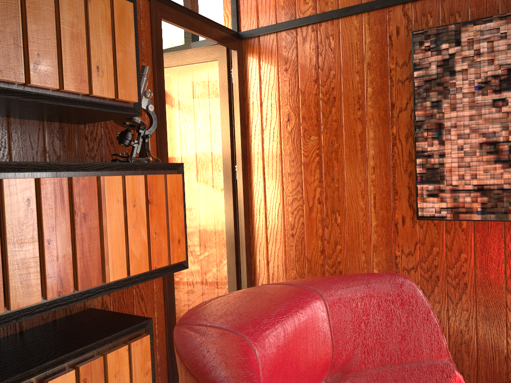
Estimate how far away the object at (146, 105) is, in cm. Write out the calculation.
Edge pixels: (143, 65), (143, 162)
Real size ≈ 34.1 cm
Size in the image = 162 - 65 = 97 px
Focal length ≈ 440 px
Distance from the camera = focal length × real size / size in the image = 440 × 34.1 / 97 = 154.7 cm
